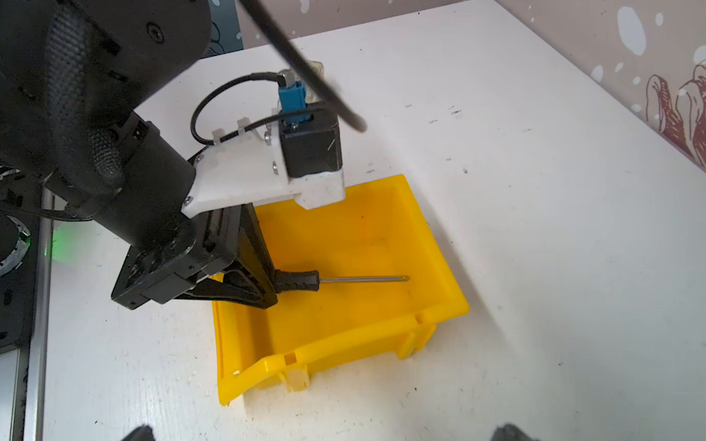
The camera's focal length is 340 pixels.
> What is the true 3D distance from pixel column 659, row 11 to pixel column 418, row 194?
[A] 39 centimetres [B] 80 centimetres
A
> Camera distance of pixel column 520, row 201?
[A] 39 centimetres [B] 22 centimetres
A
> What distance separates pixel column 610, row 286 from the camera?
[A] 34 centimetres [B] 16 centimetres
A
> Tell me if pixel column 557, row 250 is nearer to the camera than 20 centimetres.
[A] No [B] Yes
A
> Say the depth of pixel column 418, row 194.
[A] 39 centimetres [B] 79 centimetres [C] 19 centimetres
A
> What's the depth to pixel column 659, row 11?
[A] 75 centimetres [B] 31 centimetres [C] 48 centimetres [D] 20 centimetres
C
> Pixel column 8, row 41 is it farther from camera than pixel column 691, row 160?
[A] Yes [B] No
B
